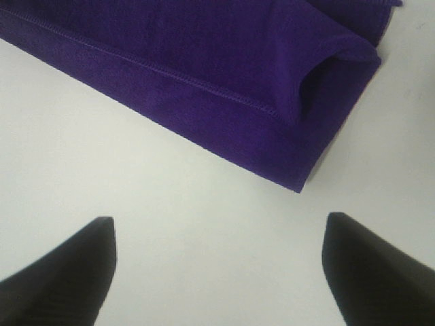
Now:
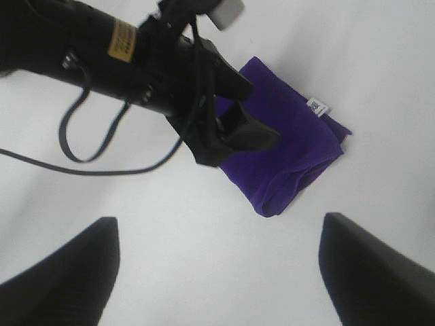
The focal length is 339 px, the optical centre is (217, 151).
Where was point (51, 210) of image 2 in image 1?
out of view
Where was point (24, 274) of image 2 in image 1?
on the gripper
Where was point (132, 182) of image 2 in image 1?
[23, 181]
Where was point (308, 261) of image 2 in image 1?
[285, 306]
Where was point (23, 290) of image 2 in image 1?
on the gripper
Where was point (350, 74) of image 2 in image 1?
out of view
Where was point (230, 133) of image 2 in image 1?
moved
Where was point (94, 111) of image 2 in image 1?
out of view
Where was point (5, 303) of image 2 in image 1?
on the gripper
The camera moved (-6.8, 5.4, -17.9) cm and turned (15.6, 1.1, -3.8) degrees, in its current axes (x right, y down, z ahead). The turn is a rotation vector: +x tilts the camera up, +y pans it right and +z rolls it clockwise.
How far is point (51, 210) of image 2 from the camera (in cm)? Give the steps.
Match in image 1: out of view, so can't triangulate
Estimated depth ≈ 50.9 cm
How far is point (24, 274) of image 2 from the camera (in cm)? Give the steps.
Match in image 1: it moves with the camera, so can't triangulate
Estimated depth ≈ 8.1 cm
